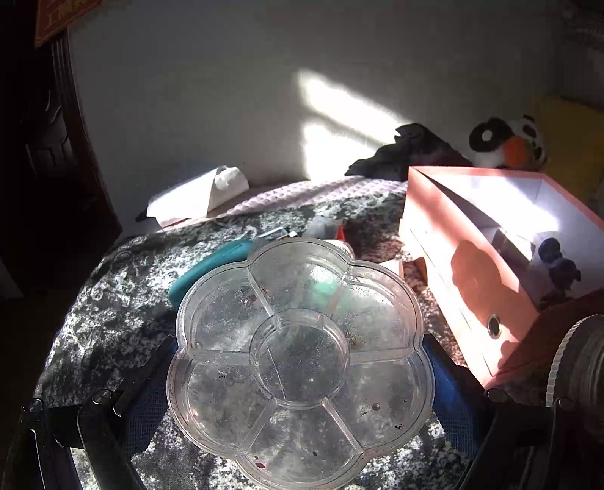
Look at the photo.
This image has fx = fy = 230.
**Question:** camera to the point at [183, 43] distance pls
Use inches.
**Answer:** 20.7 inches from the camera.

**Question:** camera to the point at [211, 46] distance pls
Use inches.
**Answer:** 21.4 inches from the camera.

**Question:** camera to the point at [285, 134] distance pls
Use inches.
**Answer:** 27.4 inches from the camera.

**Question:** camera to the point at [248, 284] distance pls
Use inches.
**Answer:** 4.1 inches from the camera.

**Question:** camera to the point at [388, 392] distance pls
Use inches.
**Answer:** 3.2 inches from the camera.

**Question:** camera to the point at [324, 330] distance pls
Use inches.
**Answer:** 3.7 inches from the camera.

